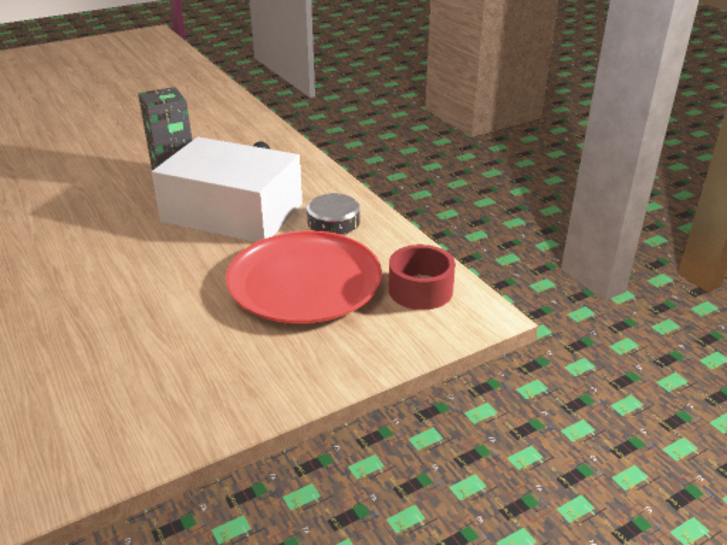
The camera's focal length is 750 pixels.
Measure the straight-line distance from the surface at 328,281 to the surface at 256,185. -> 0.190 m
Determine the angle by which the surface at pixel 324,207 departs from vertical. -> 89 deg
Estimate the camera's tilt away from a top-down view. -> 55 deg
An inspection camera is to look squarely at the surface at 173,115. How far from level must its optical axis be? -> 0 deg
